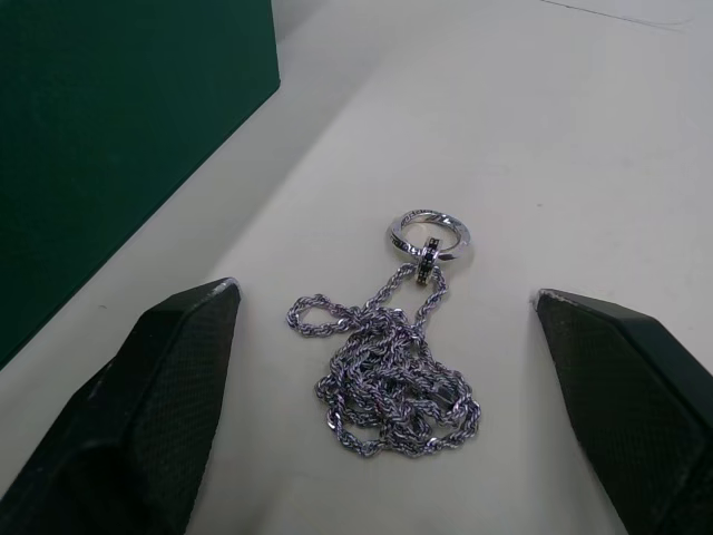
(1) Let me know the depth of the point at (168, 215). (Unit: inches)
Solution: about 4.6 in
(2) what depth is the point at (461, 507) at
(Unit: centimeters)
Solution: about 7.7 cm
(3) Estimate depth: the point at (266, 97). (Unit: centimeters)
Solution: about 14.8 cm
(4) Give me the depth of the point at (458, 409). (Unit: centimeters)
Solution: about 8.5 cm
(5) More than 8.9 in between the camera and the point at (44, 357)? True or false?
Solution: false
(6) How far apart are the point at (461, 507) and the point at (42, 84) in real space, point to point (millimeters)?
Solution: about 108 mm
